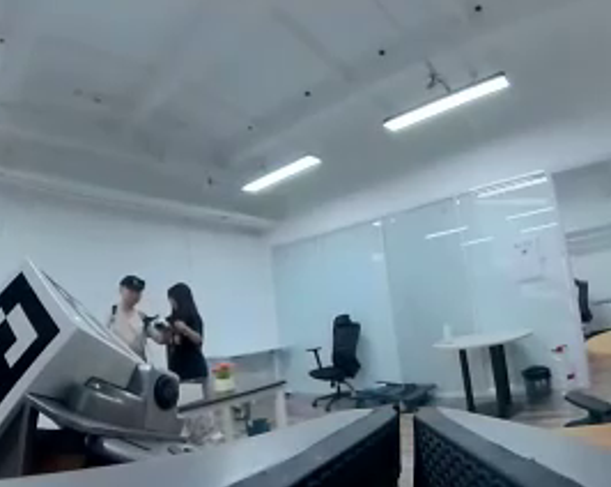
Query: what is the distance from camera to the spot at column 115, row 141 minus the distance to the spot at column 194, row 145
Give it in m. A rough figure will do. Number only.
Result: -0.7
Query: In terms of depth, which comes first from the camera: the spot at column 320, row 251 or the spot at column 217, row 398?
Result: spot at column 217, row 398
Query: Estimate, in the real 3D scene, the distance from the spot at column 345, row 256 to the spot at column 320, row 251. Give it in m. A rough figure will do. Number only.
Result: 0.4
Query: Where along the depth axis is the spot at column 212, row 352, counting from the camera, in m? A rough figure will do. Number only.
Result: 4.6
